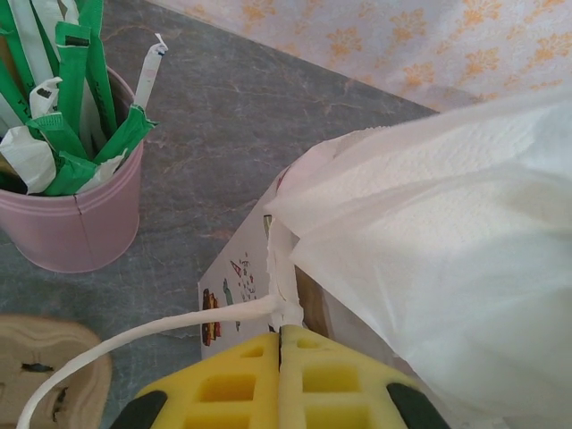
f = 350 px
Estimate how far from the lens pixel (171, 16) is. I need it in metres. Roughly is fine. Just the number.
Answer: 0.47
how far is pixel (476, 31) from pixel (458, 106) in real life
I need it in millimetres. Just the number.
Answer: 151
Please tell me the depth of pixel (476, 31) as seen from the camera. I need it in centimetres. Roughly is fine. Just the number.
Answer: 51
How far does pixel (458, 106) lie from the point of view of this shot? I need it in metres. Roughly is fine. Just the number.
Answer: 0.64
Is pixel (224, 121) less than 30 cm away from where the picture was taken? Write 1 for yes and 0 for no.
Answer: 0
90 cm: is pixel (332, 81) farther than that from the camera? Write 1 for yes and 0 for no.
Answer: 0
